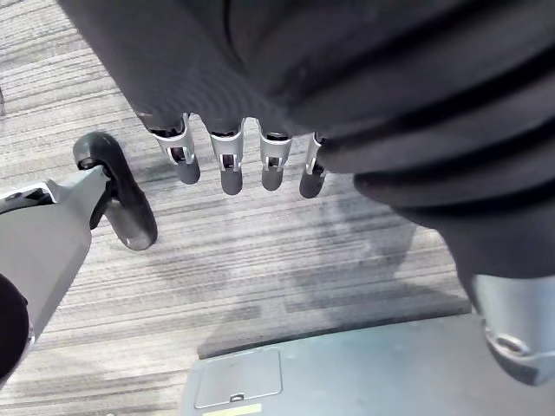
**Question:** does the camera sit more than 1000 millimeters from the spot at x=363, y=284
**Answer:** no

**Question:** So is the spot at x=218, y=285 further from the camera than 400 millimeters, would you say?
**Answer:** yes

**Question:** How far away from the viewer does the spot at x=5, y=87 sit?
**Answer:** 428 millimeters

